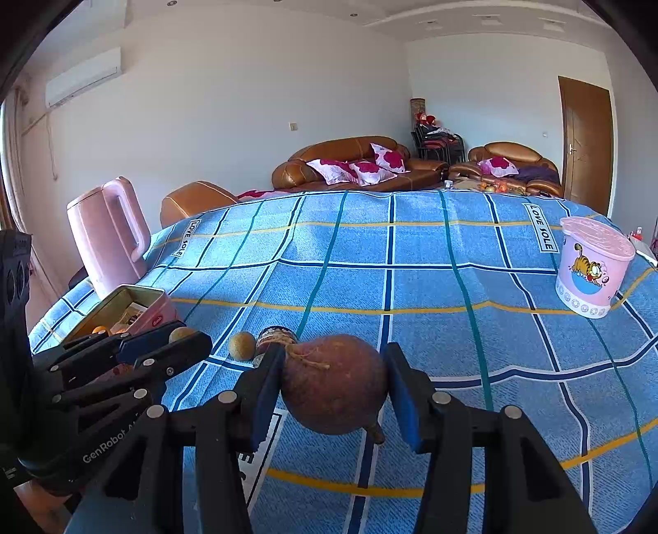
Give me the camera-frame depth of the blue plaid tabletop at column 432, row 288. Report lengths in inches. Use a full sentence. The blue plaid tabletop at column 432, row 288 lies at roughly 9.7 in from the camera.
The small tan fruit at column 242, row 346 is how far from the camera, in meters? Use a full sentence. Along the camera's viewing axis, the small tan fruit at column 242, row 346 is 0.198 m out.
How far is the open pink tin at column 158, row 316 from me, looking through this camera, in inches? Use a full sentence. In this image, the depth of the open pink tin at column 158, row 316 is roughly 8.8 in.
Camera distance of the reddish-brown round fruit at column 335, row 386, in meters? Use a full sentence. The reddish-brown round fruit at column 335, row 386 has a depth from the camera of 0.088 m.
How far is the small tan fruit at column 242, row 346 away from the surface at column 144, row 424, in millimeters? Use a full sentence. distance from the small tan fruit at column 242, row 346 to the surface at column 144, row 424 is roughly 147 mm
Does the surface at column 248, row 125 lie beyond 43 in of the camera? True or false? True
